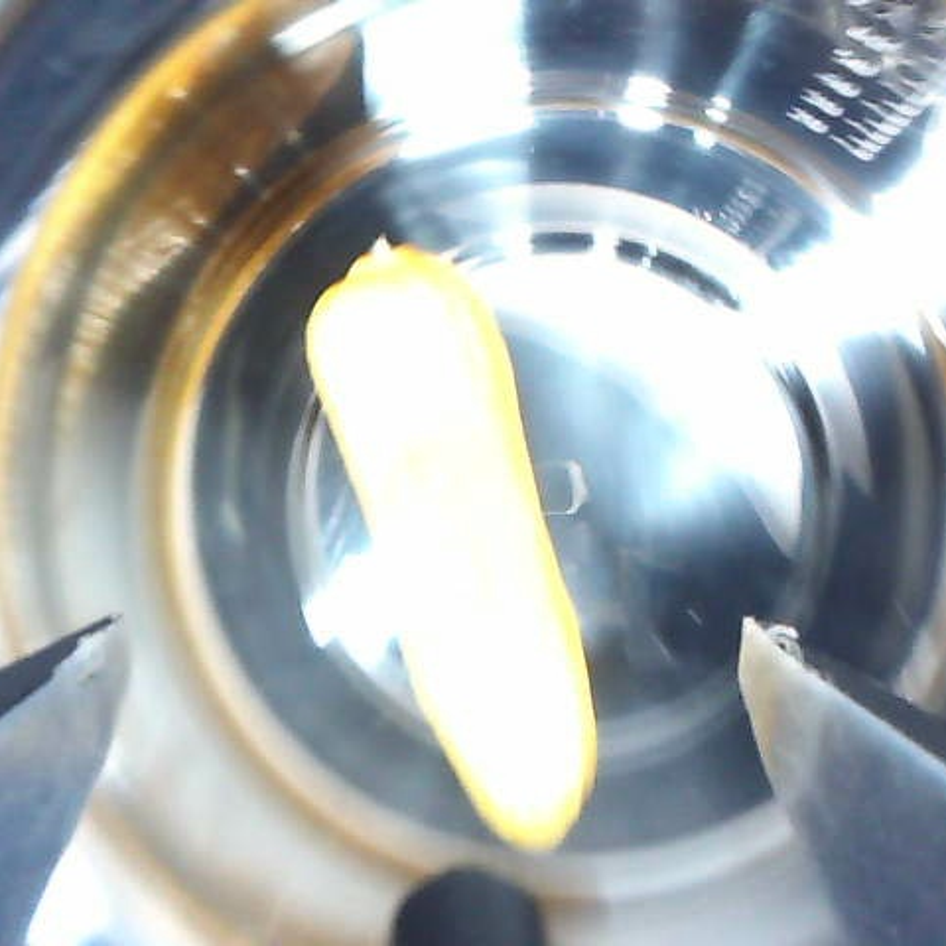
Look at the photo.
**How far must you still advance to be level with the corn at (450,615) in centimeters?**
About 5.2cm.

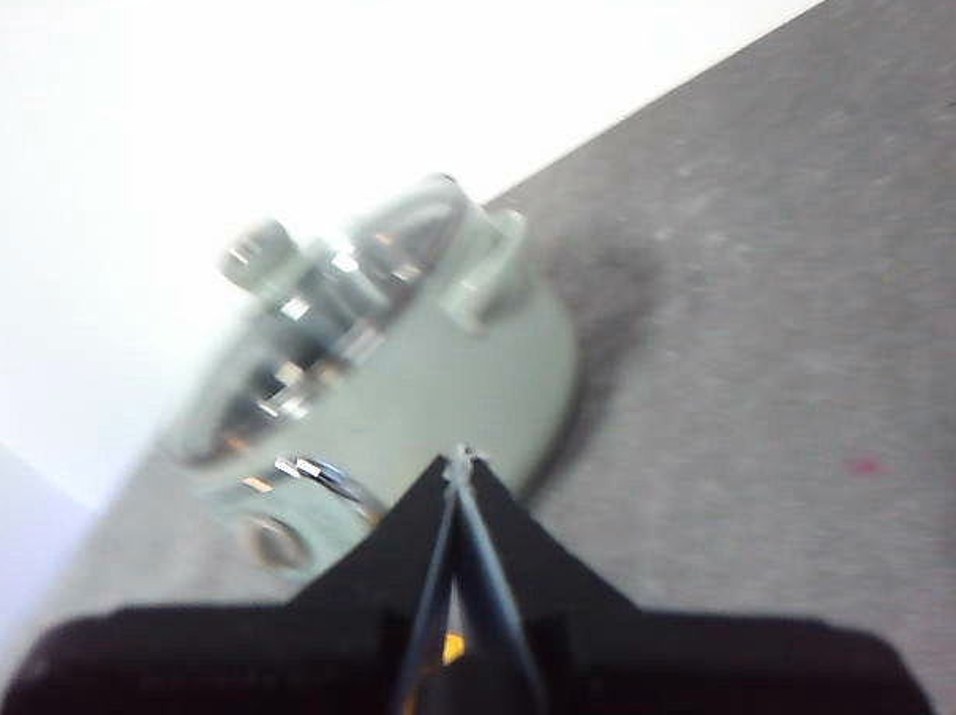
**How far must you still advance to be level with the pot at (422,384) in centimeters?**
About 21.6cm.

